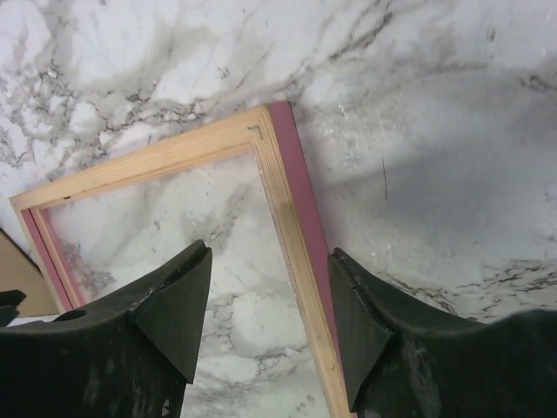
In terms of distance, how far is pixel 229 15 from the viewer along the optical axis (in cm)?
17.2

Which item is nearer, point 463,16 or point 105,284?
point 463,16

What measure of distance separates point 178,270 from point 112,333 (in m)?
0.047

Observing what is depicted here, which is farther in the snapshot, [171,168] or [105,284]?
[105,284]

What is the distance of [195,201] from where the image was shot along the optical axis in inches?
9.04

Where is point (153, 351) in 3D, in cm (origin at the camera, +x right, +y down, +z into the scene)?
(-3.2, 3.5, 8.5)

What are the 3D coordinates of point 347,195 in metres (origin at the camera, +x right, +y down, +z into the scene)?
(0.033, -0.008, 0.171)

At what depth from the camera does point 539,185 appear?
0.419 feet

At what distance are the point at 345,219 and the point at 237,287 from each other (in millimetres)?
99

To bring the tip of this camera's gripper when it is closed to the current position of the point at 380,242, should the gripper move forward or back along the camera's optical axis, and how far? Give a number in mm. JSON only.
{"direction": "forward", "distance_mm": 20}

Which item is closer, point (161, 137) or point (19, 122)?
point (161, 137)

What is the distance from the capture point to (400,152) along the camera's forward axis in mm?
151

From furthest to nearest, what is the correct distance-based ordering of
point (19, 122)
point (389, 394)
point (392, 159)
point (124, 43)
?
1. point (19, 122)
2. point (124, 43)
3. point (392, 159)
4. point (389, 394)

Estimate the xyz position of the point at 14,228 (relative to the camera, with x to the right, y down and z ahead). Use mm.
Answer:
(-329, 21, 415)

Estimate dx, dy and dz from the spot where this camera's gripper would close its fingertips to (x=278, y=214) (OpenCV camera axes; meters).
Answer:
(0.005, -0.018, 0.019)

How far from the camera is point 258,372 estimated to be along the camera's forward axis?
0.254 meters

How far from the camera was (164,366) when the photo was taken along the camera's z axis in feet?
0.301

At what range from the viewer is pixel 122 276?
12.36 inches

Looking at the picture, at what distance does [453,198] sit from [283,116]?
0.282ft

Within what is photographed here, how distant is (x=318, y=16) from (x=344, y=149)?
0.196 ft

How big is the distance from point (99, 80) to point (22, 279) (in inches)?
13.60

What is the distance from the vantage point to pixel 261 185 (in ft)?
0.644

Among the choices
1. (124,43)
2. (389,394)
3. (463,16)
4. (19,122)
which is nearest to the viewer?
(389,394)

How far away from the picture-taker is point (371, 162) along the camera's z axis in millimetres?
159

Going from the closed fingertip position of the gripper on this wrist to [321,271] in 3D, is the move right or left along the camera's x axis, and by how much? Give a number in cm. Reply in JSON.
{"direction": "right", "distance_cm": 2.7}

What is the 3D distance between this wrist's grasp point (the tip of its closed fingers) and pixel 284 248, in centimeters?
2.9

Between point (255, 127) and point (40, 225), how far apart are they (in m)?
0.311
